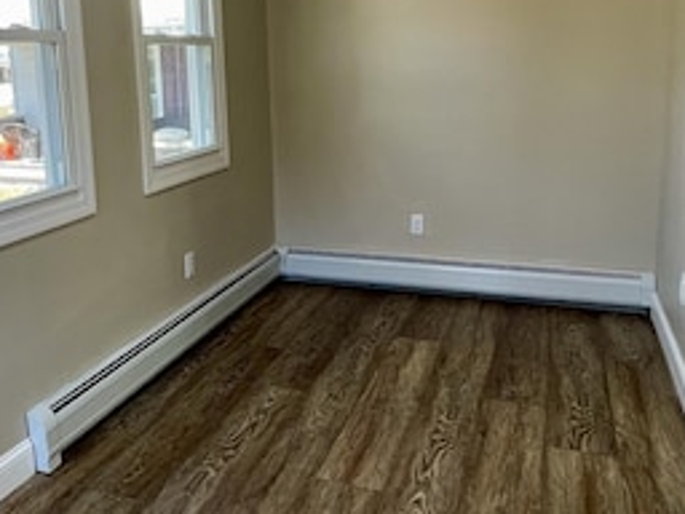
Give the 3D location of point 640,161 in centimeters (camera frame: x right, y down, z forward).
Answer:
(144, -50, 351)

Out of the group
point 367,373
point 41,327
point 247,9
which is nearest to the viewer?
point 41,327

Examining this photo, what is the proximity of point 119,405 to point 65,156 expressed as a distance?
0.98 m

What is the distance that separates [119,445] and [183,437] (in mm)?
224

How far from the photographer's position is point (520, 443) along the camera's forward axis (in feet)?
8.16

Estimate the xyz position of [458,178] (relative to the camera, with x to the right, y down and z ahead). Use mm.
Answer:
(601, -452, 3770)

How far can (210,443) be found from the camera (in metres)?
2.43

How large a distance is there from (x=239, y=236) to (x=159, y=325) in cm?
89

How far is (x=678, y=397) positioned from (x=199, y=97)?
7.97 ft

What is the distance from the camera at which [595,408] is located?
8.97ft

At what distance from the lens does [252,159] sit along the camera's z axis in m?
3.77

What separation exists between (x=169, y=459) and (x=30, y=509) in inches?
17.9

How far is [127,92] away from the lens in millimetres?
2555

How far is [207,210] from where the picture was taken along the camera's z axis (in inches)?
130

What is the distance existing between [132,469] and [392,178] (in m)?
2.20

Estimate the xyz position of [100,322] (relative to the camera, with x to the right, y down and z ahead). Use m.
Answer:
(-0.93, 0.24, 2.53)

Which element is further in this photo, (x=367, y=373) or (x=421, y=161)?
(x=421, y=161)

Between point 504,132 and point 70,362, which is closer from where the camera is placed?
point 70,362

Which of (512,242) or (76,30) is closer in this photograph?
(76,30)

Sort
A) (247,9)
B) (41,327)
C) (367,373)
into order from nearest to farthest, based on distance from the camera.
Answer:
(41,327) < (367,373) < (247,9)

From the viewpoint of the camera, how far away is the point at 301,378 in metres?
2.90

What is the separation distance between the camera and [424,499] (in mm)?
2187

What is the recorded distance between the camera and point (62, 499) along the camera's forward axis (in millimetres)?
2125
